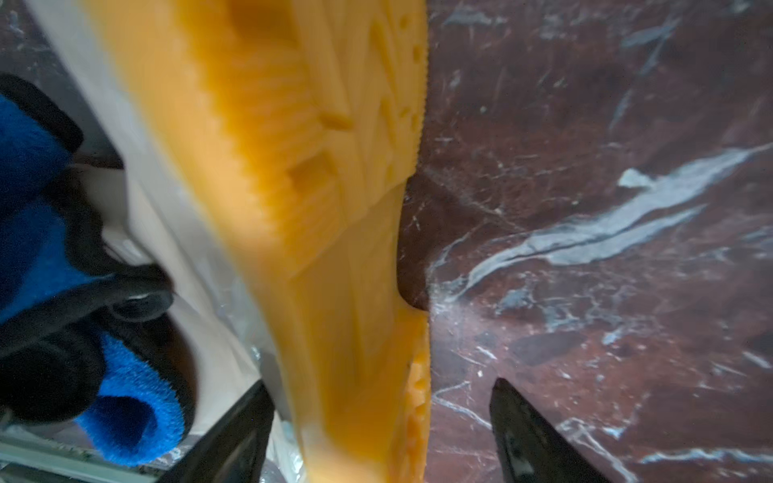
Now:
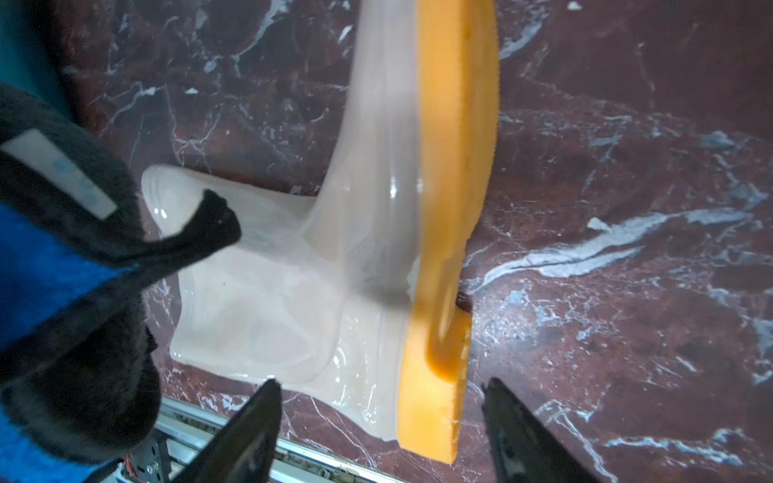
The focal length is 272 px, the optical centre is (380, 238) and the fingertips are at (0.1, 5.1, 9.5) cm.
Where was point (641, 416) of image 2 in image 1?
[690, 426]
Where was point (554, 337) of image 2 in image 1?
[572, 344]
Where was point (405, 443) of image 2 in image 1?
out of view
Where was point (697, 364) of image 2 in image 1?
[771, 359]
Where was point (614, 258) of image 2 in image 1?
[659, 227]
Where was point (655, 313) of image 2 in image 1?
[717, 298]
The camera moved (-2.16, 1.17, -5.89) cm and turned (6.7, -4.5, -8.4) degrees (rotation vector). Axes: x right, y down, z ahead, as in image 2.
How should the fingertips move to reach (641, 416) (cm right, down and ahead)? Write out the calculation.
Match in image 1: (690, 426)
Lens distortion: small
Corrected for the turn = (690, 426) rotated by (-6.7, 4.5, 8.4) degrees = (744, 559)
Shift in y = 559 - 416 = 143 px
Pixels from centre = 559 - 238 = 321 px
Depth = (focal length × move down - pixels from centre × move ahead) / shift = (272 × 1.17 - 321 × (-5.89)) / 143 = (318.24 - (-1890.69)) / 143 = 2208.93 / 143 = 15.4 cm
Right of the camera ≈ 14.9 cm
Down from the camera ≈ 9.4 cm
Offset = (right, down, depth) - fingertips = (14.9, 9.4, 15.4) - (0.1, 5.1, 9.5) = (14.8, 4.3, 5.9) cm
Is that point where the fingertips would close? no
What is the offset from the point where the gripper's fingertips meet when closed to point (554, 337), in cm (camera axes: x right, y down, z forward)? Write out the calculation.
Match in image 1: (572, 344)
Lens distortion: small
Corrected for the turn = (572, 344) rotated by (-6.7, 4.5, 8.4) degrees = (597, 424)
Shift in y = 424 - 337 = 87 px
Pixels from centre = 424 - 238 = 186 px
Depth = (focal length × move down - pixels from centre × move ahead) / shift = (272 × 1.17 - 186 × (-5.89)) / 87 = (318.24 - (-1095.54)) / 87 = 1413.78 / 87 = 16.3 cm
Right of the camera ≈ 10.5 cm
Down from the camera ≈ 5.6 cm
Offset = (right, down, depth) - fingertips = (10.5, 5.6, 16.3) - (0.1, 5.1, 9.5) = (10.4, 0.5, 6.8) cm
Is that point where the fingertips would close? no
